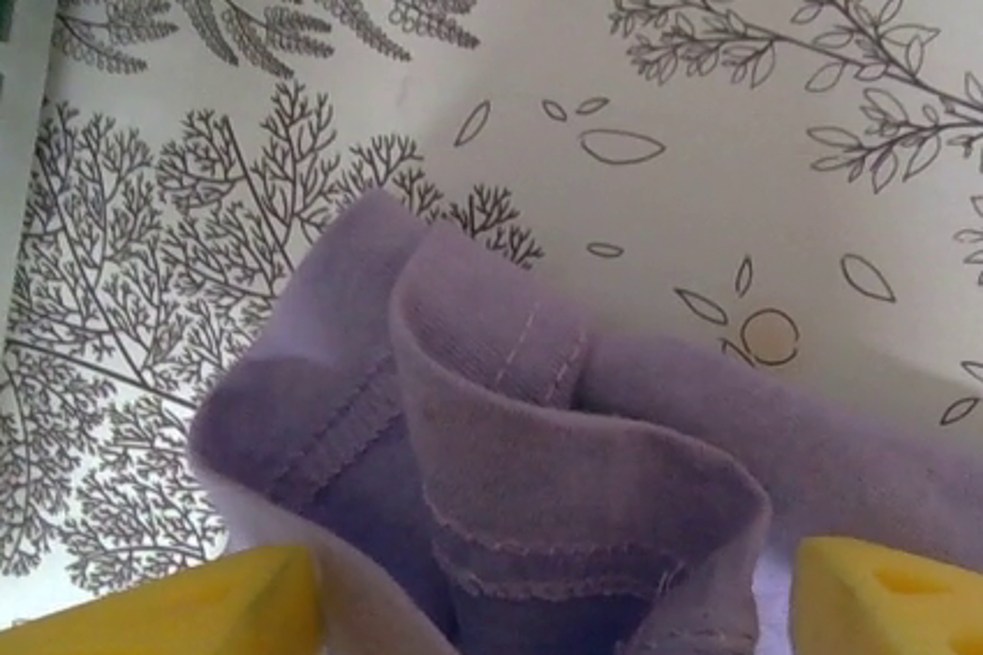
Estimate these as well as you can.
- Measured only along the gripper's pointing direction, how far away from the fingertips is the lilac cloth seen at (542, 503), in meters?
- Still 0.009 meters.
